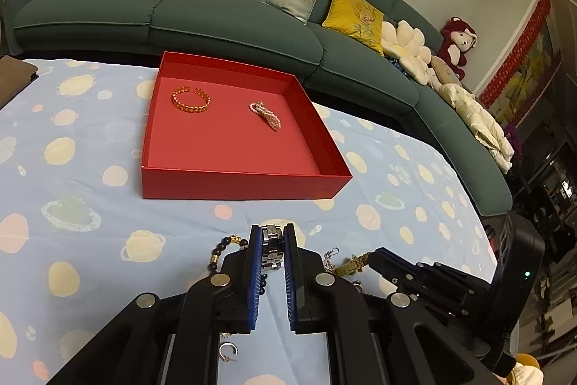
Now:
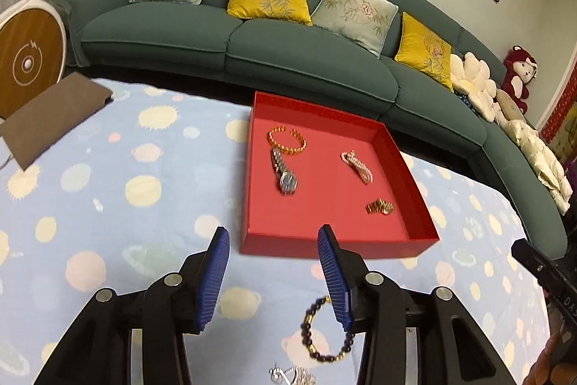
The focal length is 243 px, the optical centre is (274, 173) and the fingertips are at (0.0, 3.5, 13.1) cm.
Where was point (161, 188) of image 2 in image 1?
[75, 146]
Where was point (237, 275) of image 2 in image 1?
[139, 218]
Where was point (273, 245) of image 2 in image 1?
[168, 181]
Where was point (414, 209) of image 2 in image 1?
[324, 149]
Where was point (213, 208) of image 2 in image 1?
[120, 159]
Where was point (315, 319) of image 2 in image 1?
[220, 258]
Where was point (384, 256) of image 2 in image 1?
[294, 197]
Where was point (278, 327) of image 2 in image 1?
[184, 268]
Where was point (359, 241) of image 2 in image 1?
[259, 174]
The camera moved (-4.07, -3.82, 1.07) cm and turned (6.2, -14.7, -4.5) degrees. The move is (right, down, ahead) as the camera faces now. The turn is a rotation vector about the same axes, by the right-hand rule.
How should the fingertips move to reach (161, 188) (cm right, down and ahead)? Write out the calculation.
Same point in image 1: (75, 146)
Lens distortion: too large to triangulate
Depth ≈ 25.7 cm
Right of the camera ≈ -13.0 cm
Down from the camera ≈ 1.8 cm
From the fingertips = (right, down, depth) − fingertips = (-13.0, 1.8, 25.7) − (0.0, 3.5, 13.1) = (-13.0, -1.7, 12.6) cm
Would the fingertips close on that exact spot? no
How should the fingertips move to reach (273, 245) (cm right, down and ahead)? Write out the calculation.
Same point in image 1: (168, 181)
Lens distortion: small
Without the rotation = (168, 181) rotated by (-6.2, 14.7, 4.5) degrees = (234, 201)
Disparity in y = 201 − 245 = -44 px
Pixels from centre = 201 − 173 = 28 px
Depth = (focal length × move down − pixels from centre × move ahead) ÷ disparity = (243 × (-3.82) − 28 × 1.07) ÷ (-44) = (-928.26 − 29.96) ÷ (-44) = -958.22 ÷ (-44) = 21.8 cm
Right of the camera ≈ -0.1 cm
Down from the camera ≈ 6.7 cm
From the fingertips = (right, down, depth) − fingertips = (-0.1, 6.7, 21.8) − (0.0, 3.5, 13.1) = (-0.1, 3.2, 8.7) cm
Would the fingertips close on that exact spot? no
